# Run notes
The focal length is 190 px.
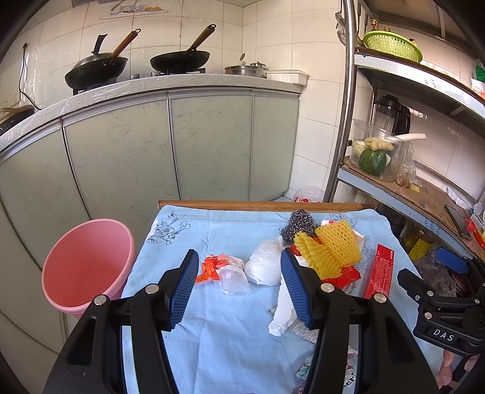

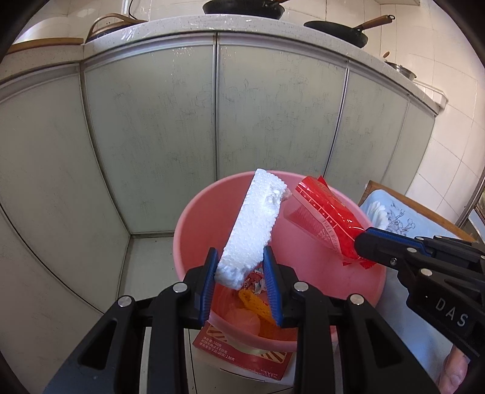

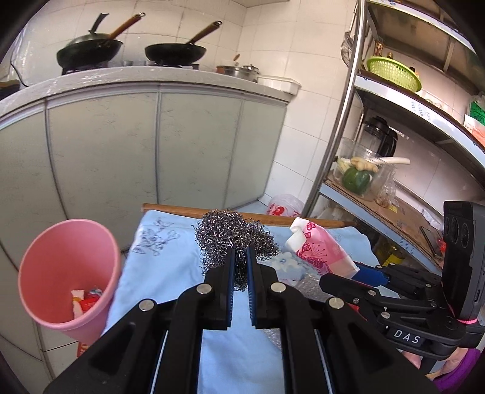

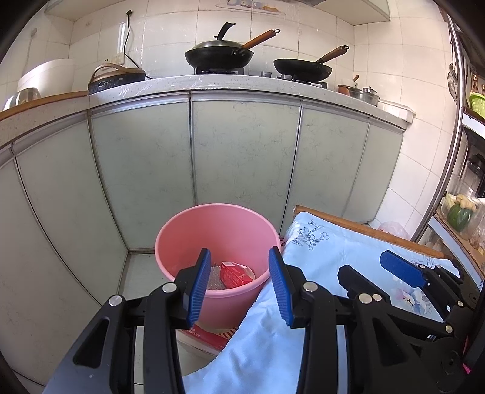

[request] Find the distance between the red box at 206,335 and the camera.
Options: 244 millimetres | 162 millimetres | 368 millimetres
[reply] 368 millimetres
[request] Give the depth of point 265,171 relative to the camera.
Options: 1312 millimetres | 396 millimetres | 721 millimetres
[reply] 721 millimetres
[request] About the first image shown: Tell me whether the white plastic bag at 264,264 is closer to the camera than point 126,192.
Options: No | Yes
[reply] Yes
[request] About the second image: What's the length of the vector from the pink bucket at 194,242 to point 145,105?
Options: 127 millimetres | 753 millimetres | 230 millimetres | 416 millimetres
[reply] 416 millimetres
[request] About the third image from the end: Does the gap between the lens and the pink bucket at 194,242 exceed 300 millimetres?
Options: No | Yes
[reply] No
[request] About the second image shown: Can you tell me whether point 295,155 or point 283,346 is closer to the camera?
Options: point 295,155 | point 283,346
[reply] point 283,346
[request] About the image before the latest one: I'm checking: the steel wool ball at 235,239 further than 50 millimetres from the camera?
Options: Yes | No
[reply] Yes
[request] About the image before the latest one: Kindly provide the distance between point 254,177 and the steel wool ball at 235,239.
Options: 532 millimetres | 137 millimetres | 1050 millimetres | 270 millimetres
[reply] 1050 millimetres
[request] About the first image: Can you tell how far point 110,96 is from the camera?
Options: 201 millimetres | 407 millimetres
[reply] 407 millimetres
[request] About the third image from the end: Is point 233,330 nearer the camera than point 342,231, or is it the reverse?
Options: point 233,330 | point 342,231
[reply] point 233,330
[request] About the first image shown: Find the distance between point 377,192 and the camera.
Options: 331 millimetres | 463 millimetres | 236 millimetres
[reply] 463 millimetres
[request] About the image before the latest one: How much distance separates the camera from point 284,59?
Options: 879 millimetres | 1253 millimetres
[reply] 879 millimetres
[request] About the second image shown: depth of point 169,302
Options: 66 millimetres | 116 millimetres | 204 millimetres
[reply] 66 millimetres
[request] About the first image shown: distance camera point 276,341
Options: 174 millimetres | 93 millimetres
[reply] 174 millimetres
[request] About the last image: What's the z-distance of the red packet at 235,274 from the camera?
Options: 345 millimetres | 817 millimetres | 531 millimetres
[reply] 345 millimetres
